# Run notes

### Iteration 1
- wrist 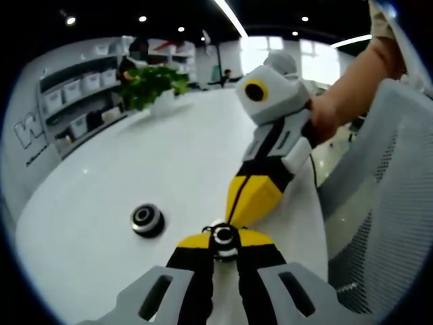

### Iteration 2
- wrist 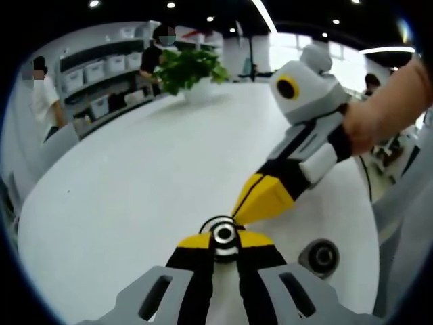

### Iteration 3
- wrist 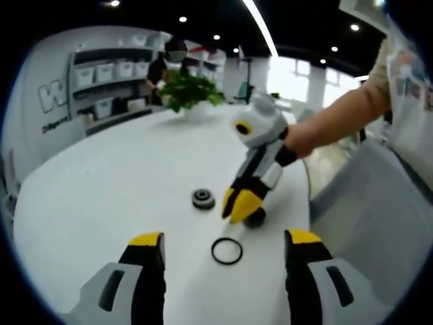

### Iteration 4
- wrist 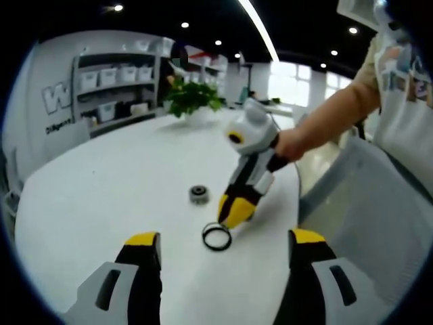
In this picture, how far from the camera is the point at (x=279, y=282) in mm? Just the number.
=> 137
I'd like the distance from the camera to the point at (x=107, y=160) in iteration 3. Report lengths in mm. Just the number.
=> 385
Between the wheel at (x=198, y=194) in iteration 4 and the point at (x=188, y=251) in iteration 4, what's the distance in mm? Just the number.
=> 117
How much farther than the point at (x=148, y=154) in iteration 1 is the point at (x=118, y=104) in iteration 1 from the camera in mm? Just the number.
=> 1684
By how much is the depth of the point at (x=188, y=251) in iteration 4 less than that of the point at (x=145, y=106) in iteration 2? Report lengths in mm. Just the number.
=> 669
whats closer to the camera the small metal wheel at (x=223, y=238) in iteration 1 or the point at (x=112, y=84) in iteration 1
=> small metal wheel at (x=223, y=238) in iteration 1
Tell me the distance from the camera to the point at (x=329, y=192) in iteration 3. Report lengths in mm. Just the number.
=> 229
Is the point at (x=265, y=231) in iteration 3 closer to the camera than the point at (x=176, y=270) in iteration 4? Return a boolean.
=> False
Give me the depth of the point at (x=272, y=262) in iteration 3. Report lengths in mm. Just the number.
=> 162
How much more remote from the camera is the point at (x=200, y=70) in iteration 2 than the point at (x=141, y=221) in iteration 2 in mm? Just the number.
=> 355
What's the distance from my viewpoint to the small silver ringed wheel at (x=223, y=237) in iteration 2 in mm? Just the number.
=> 120
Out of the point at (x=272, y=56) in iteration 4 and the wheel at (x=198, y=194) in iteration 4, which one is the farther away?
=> point at (x=272, y=56) in iteration 4
